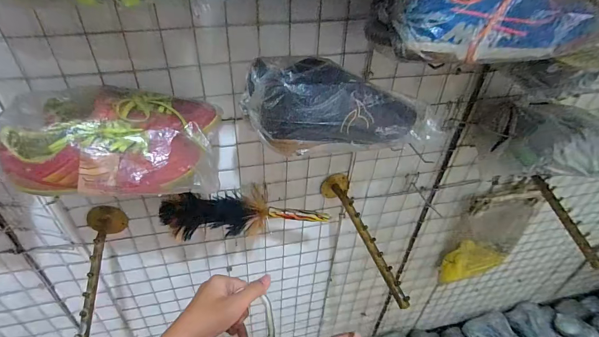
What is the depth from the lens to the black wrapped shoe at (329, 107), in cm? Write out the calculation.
Edge pixels: (247, 119), (426, 109)
Actual size across the line of sight: about 24.8 cm
Size in the image = sqrt((426 - 247)^2 + (119 - 109)^2) = 179 px
Focal length: about 310 px
Depth = focal length * actual size / size in the image = 310 * 24.8 / 179 = 42.9 cm
